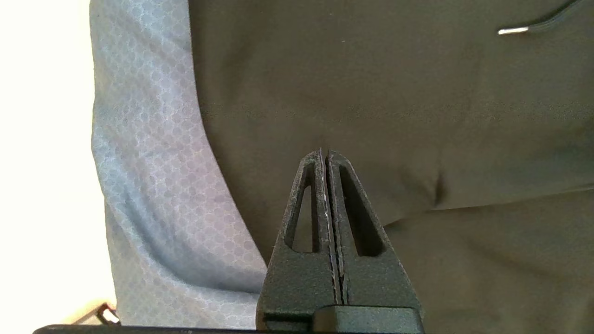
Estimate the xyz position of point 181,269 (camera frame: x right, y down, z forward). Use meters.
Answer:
(-0.079, 0.067, 0.205)

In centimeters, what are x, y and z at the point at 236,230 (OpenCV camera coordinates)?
(-4.1, 4.0, 20.1)

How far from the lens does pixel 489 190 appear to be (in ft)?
0.67

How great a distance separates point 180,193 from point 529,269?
0.26 metres

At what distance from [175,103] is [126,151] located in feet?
0.18

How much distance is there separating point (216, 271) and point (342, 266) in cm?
14.8

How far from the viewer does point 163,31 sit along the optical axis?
7.17 inches

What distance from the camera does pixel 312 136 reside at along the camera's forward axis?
7.42 inches

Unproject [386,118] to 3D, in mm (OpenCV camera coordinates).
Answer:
(55, -33, 188)

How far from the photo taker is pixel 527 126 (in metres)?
0.20

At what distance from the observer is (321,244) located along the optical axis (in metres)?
0.09

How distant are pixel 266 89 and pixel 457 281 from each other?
189 mm

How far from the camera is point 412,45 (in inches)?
7.08

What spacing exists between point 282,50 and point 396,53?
0.223 feet

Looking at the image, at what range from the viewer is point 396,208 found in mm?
198

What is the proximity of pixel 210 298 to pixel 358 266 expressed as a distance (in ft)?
0.45

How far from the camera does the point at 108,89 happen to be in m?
0.21

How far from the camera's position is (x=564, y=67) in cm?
20.1
